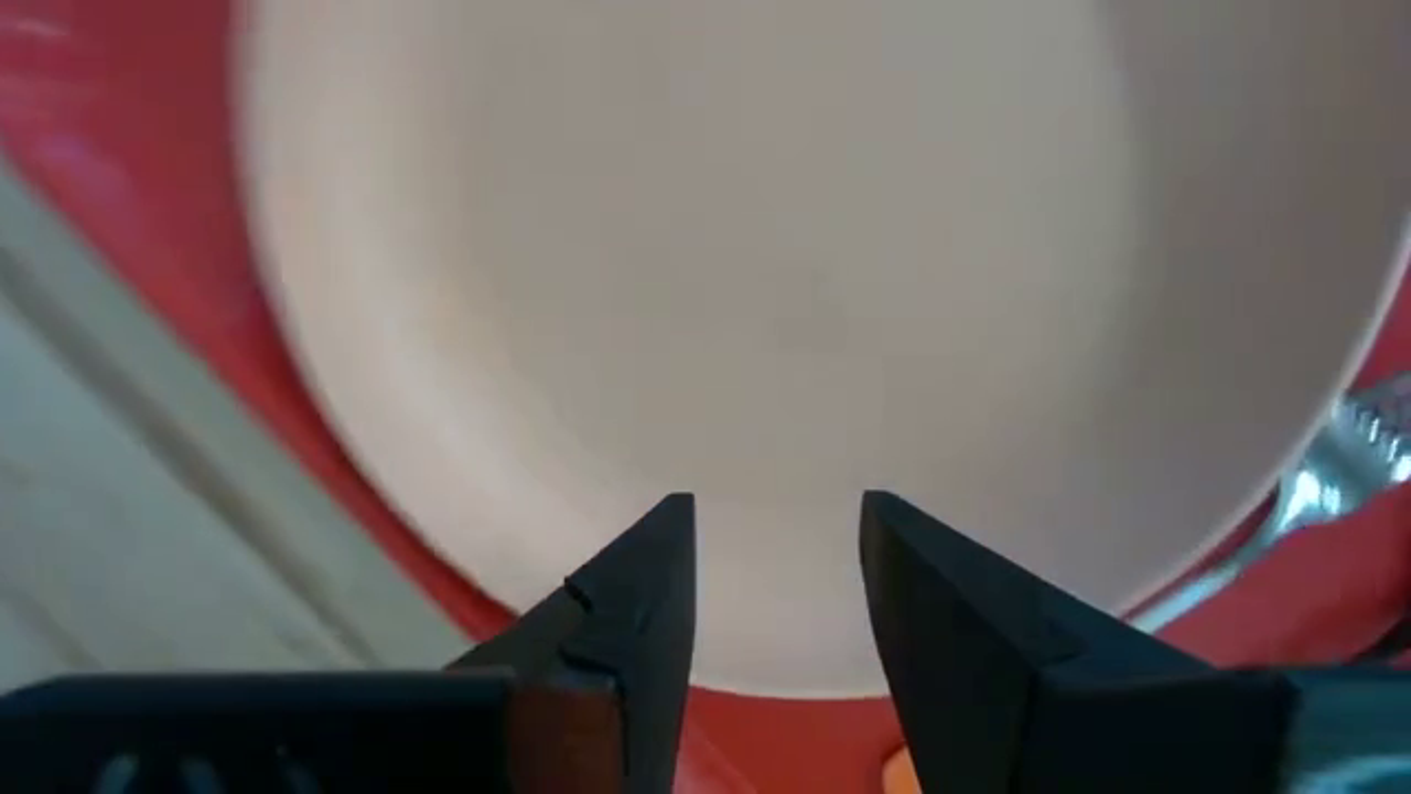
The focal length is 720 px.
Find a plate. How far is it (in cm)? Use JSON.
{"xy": [706, 265], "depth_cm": 19.5}
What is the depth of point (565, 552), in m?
0.208
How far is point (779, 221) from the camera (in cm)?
18.9
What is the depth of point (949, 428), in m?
0.196
